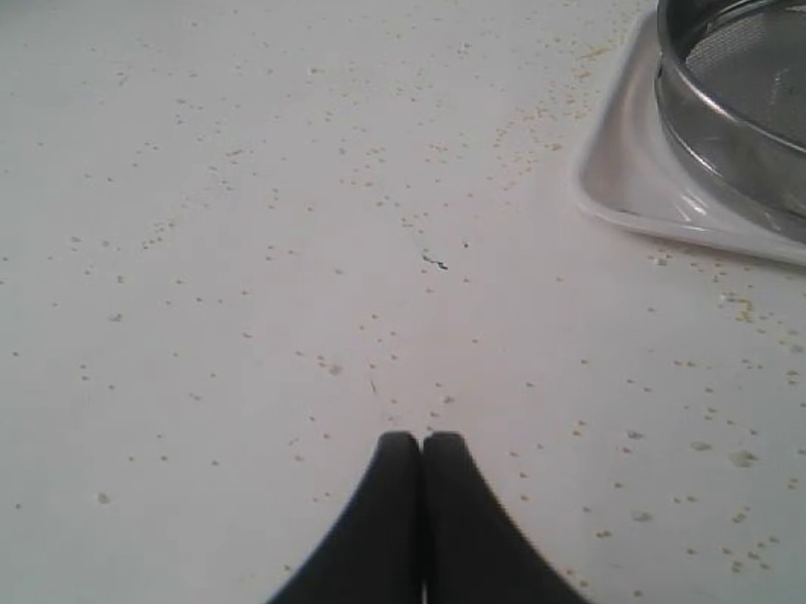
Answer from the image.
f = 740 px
After a top-bottom mirror of this image, would the sieve at (777, 85) sit in the left or right half?
Answer:
right
Would a small rightward step of the gripper, as seen by the wrist camera, shrink its side-to-side gap to the sieve at (777, 85)?
Answer:
yes
